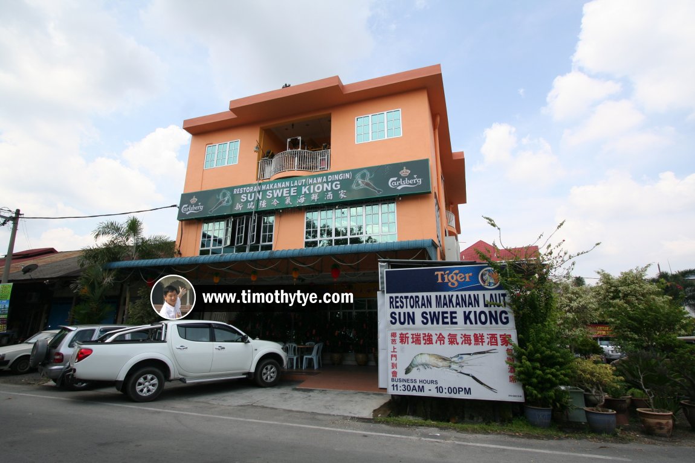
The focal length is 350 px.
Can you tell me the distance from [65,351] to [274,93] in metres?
10.7

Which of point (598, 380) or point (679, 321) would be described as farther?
point (679, 321)

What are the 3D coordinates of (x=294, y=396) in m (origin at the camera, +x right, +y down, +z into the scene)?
(-1.21, 3.75, 8.02)

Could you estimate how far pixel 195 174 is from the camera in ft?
50.8

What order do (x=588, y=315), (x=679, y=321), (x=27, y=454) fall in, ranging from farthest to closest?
(x=588, y=315), (x=679, y=321), (x=27, y=454)

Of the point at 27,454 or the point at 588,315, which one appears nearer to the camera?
the point at 27,454

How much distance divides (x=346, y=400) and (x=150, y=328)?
4.61 metres

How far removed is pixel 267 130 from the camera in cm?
1561

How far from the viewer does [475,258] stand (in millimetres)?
20062

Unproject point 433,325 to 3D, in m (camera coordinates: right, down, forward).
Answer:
(1.67, 1.83, 6.94)

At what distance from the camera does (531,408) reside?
19.7 ft

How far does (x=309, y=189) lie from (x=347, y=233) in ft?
7.33

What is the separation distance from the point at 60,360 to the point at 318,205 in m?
8.32

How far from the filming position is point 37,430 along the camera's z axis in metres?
5.12

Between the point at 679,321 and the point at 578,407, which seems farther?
the point at 679,321

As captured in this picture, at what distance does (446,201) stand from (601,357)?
1372 centimetres

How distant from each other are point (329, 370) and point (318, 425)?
6.12 m

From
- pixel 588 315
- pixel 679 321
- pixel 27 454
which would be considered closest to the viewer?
pixel 27 454

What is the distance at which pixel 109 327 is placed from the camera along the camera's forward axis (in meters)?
9.46

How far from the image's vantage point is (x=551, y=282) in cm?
654

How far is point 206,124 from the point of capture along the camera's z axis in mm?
15586

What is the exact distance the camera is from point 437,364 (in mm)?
6738

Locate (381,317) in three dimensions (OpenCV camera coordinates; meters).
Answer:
(0.70, 1.77, 7.30)
